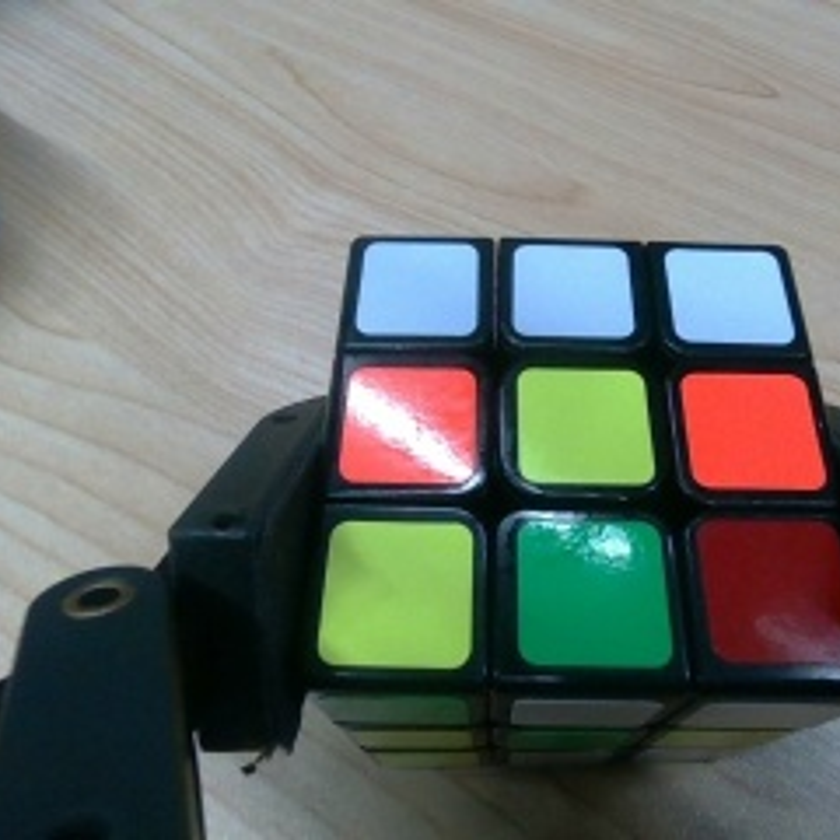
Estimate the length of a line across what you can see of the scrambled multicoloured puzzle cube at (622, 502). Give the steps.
True size ≈ 4.8 cm
Endpoints: (327, 502), (838, 502)
Apparent size = 838 - 327 = 511 px
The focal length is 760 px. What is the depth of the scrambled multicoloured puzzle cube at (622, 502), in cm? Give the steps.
Distance from the camera = focal length * true size / apparent size = 760 * 4.8 / 511 = 7.1 cm
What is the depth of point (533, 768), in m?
0.116
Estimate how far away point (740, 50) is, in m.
0.208
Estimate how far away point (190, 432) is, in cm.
14.5
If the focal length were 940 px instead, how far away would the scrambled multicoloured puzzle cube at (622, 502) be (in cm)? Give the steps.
Distance from the camera = focal length * true size / apparent size = 940 * 4.8 / 511 = 8.8 cm
